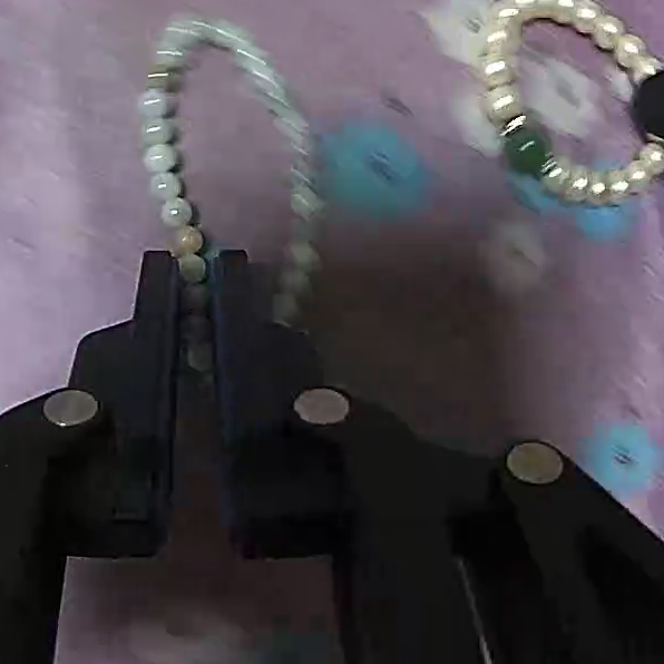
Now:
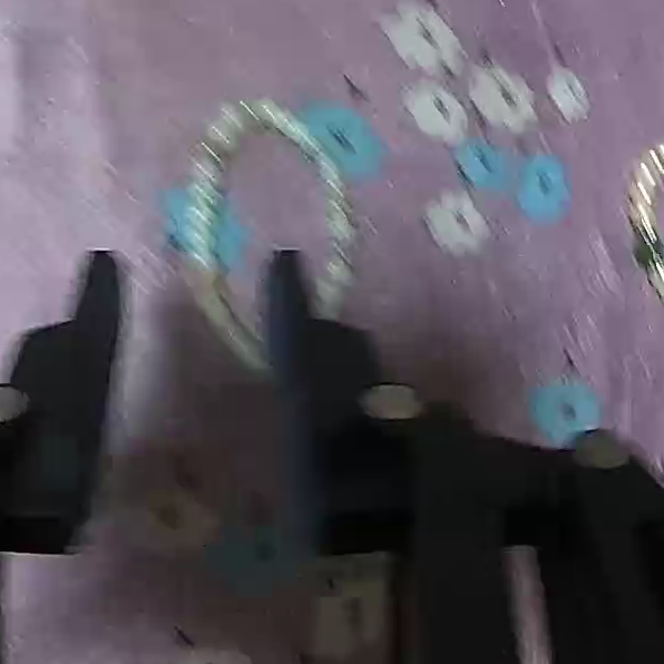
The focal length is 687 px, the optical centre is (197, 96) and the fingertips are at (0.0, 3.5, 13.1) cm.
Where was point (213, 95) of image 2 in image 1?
[218, 124]
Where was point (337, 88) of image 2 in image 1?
[373, 104]
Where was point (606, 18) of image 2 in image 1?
out of view
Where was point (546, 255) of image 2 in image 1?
[606, 282]
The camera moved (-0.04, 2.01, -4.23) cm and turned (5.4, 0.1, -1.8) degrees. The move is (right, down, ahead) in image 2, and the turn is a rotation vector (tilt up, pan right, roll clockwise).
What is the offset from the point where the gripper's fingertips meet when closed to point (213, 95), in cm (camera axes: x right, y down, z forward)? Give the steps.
Same point in image 1: (218, 124)
Lens distortion: small
With the camera's turn undone = (218, 124) rotated by (-5.4, -0.1, 1.8) degrees = (215, 190)
Shift in y = 190 - 95 = 95 px
Pixels from centre = 190 - 96 = 94 px
Depth = (focal length × move down - pixels from centre × move ahead) / shift = (687 × 2.01 - 94 × (-4.23)) / 95 = (1380.87 - (-397.62)) / 95 = 1778.49 / 95 = 18.7 cm
Right of the camera = (x - centre x) × depth / focal length = (213 - 197) × 18.7 / 687 = 0.4 cm
Down from the camera = (y - centre y) × depth / focal length = (95 - 96) × 18.7 / 687 = 0.0 cm
From the fingertips = (right, down, depth) - fingertips = (0.4, 0.0, 18.7) - (0.0, 3.5, 13.1) = (0.4, -3.5, 5.6) cm
If I closed now, would that point be between the fingertips? no
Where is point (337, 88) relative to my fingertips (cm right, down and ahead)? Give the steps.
Same point in image 1: (373, 104)
Lens distortion: small
With the camera's turn undone = (373, 104) rotated by (-5.4, -0.1, 1.8) degrees = (371, 175)
Shift in y = 175 - 88 = 87 px
Pixels from centre = 175 - 96 = 79 px
Depth = (focal length × move down - pixels from centre × move ahead) / shift = (687 × 2.01 - 79 × (-4.23)) / 87 = (1380.87 - (-334.17)) / 87 = 1715.04 / 87 = 19.7 cm
Right of the camera = (x - centre x) × depth / focal length = (337 - 197) × 19.7 / 687 = 4.0 cm
Down from the camera = (y - centre y) × depth / focal length = (88 - 96) × 19.7 / 687 = -0.2 cm
From the fingertips = (right, down, depth) - fingertips = (4.0, -0.2, 19.7) - (0.0, 3.5, 13.1) = (4.0, -3.7, 6.6) cm
If I closed now, would that point be between the fingertips? no
